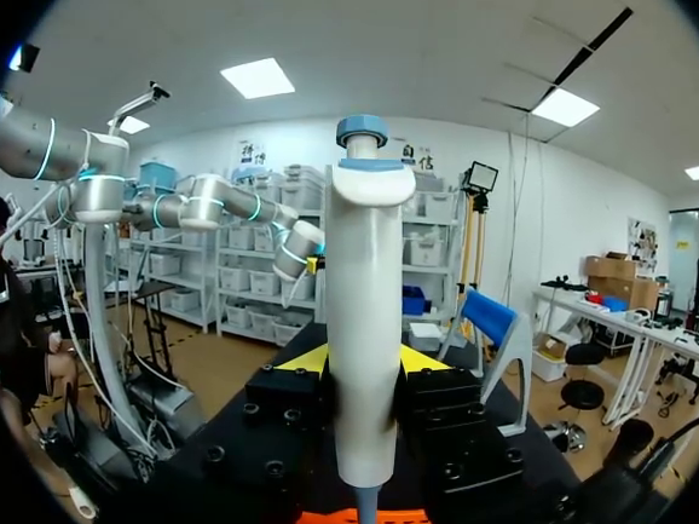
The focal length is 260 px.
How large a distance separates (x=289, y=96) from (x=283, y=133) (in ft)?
1.906

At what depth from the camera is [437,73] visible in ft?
5.436

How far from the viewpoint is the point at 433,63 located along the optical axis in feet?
5.043

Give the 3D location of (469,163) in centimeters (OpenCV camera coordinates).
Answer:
(135.3, -111.0, 251.0)

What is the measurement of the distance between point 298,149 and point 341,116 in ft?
2.174

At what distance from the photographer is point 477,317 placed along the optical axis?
1.717 ft

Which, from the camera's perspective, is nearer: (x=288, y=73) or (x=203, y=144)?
(x=288, y=73)

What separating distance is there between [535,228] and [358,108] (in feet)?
8.229

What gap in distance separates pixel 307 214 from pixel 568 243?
3175mm

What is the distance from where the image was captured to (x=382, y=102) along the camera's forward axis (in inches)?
91.74

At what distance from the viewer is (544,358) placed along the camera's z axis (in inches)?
66.45

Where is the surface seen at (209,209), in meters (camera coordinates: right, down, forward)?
(-0.437, -0.157, 0.698)

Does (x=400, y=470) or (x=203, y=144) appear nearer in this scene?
(x=400, y=470)

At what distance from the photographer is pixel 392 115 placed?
2598 mm

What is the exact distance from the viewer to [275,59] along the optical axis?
63.15 inches

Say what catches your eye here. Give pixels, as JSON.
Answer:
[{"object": "upright pipette", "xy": [362, 275]}]

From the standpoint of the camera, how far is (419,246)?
81.42 inches
